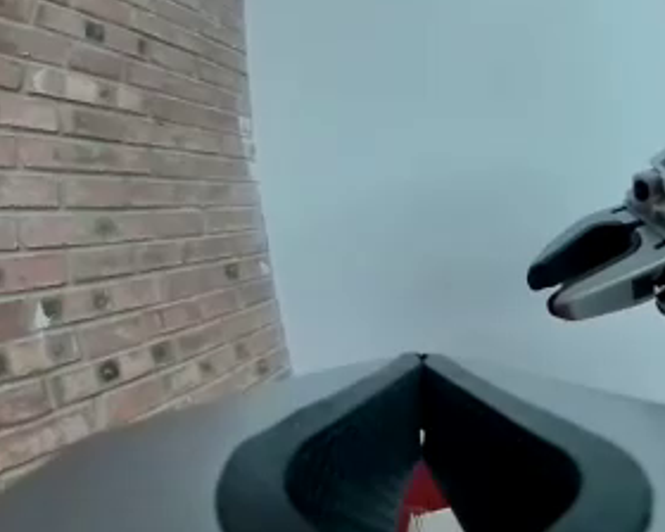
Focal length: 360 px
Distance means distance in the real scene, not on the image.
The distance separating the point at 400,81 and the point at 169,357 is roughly 0.721 m.
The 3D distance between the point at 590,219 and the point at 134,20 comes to 0.856 m.
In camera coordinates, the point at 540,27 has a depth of 0.518 m.
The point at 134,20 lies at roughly 0.598 m from the camera.
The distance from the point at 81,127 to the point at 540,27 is 0.872 m.
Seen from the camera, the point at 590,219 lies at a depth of 0.274 m.
